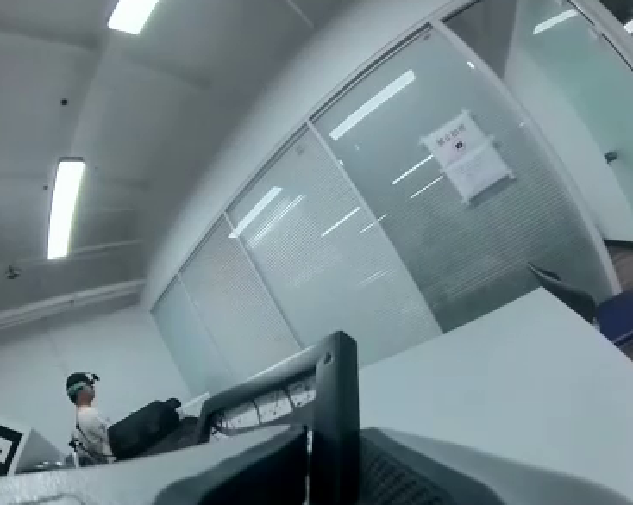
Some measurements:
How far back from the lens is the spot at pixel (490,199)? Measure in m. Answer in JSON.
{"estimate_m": 1.31}
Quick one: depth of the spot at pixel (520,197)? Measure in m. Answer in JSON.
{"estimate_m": 1.23}
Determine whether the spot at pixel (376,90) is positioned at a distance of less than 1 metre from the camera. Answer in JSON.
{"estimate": false}
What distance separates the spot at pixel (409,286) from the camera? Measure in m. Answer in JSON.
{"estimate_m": 1.56}
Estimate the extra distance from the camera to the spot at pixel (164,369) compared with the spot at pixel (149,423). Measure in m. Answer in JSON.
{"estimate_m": 1.75}
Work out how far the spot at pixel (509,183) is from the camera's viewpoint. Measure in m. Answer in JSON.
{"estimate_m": 1.25}
